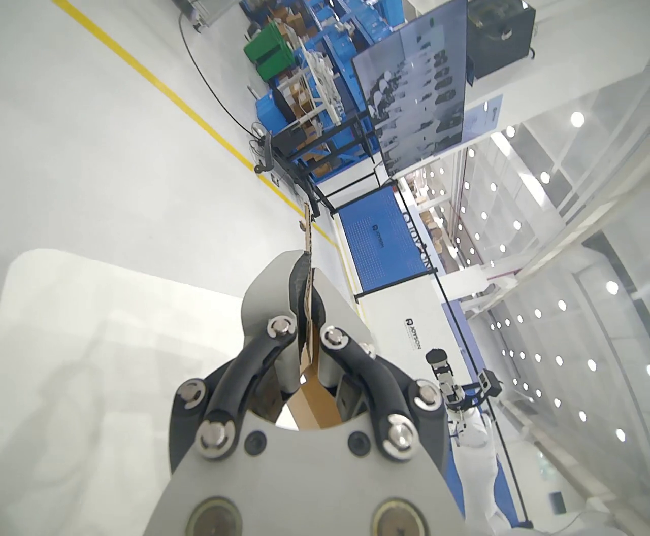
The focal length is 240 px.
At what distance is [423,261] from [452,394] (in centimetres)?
289.0

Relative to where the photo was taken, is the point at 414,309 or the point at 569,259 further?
the point at 569,259

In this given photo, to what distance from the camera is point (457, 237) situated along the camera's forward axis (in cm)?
563.2

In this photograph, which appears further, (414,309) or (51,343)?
(414,309)

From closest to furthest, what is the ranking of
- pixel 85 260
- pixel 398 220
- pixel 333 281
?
pixel 85 260, pixel 333 281, pixel 398 220

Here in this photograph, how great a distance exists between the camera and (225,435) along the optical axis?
0.055 m

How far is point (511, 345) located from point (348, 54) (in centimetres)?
699.2

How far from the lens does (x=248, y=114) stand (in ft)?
7.838

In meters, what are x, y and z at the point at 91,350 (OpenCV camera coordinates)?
(-0.187, 0.067, 0.197)

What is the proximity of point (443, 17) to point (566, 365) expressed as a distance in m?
6.277

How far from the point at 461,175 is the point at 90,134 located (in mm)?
5952

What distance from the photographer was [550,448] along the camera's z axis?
4481 mm

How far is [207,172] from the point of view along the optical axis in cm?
146.8

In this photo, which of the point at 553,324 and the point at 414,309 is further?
the point at 553,324

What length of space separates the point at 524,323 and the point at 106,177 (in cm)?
736.2

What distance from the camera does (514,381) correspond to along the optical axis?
571.4cm

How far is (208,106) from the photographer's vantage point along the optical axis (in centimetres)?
175.3

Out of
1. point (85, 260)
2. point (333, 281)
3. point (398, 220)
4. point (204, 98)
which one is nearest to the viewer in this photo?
point (85, 260)

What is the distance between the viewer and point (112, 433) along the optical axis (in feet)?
0.621

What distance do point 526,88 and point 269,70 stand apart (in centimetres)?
317.7

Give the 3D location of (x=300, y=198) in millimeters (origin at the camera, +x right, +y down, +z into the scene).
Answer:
(-120, -902, 2977)

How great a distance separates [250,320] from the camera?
10.1cm

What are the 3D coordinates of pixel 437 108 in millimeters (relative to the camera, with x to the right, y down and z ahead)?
(1103, -1417, 2030)
